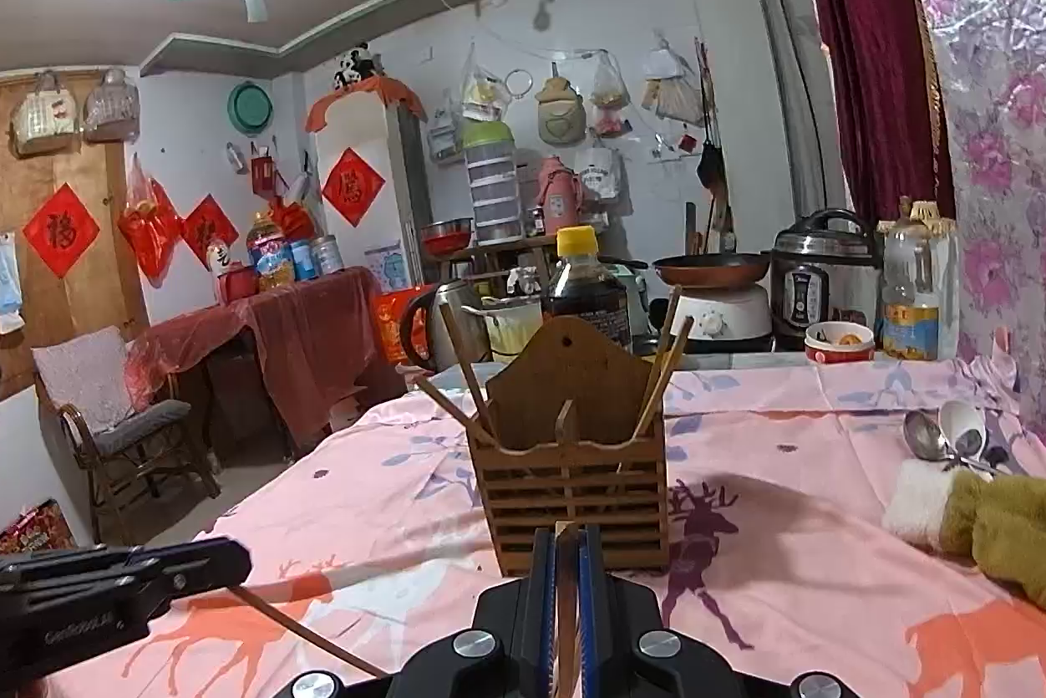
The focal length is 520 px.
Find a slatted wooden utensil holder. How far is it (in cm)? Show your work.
Location: (570, 455)
Edge pixels: (470, 449), (664, 439)
Size in the image = sqrt((664 - 470)^2 + (449 - 439)^2) = 194 px
Actual size: about 14.4 cm
Distance from the camera = focal length * actual size / size in the image = 520 * 14.4 / 194 = 38.6 cm
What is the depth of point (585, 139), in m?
2.367
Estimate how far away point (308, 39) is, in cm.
208.8
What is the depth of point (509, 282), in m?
2.261
